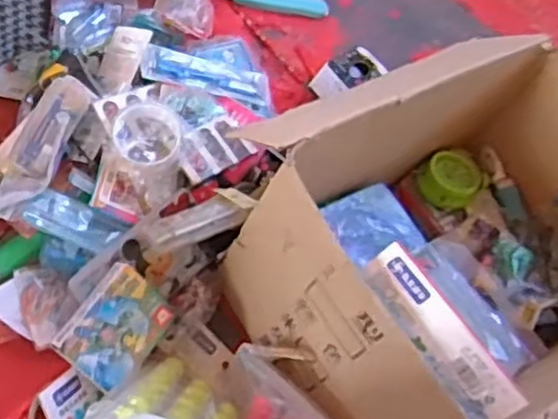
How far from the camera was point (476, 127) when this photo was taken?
3.162ft

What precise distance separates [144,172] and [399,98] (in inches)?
11.29

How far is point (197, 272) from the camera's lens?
84.1 centimetres

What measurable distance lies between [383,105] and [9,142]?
0.452m

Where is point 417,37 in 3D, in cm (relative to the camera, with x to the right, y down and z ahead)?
(21.6, -27.9, 118.2)

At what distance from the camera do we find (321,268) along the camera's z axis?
2.206 feet

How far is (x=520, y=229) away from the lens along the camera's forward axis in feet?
3.123

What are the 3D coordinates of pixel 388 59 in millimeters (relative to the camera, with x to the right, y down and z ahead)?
(165, -237, 1142)

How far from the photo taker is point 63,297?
807 millimetres

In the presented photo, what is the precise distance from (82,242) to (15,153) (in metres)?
0.147

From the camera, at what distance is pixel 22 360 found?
2.570ft

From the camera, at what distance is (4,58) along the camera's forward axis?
921 millimetres

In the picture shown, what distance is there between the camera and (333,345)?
2.342 ft

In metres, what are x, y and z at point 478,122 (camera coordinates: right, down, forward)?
(0.242, -0.114, 0.957)

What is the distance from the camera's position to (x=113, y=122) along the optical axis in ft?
2.777
